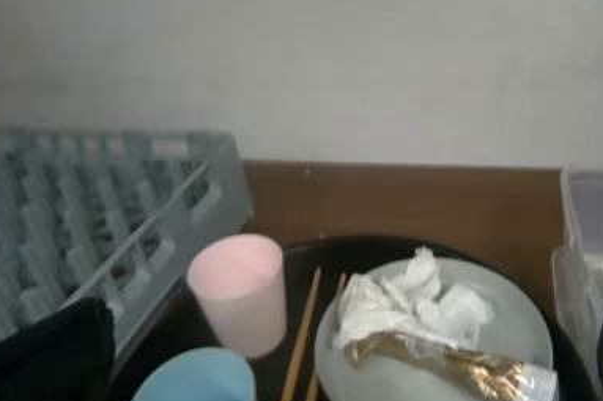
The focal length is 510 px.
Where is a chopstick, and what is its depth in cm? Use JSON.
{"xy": [314, 382], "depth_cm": 40.4}
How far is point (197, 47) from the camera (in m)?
0.688
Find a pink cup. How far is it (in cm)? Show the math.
Location: (236, 269)
Endpoints: (196, 299), (283, 294)
Size in the image = sqrt((283 - 196)^2 + (299 - 294)^2) = 87 px
True size ≈ 6.9 cm
Distance = focal length * true size / size in the image = 510 * 6.9 / 87 = 40.4 cm
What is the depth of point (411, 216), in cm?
59.7
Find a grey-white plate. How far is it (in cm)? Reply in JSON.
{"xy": [386, 392], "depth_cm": 39.2}
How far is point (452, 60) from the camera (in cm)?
61.5
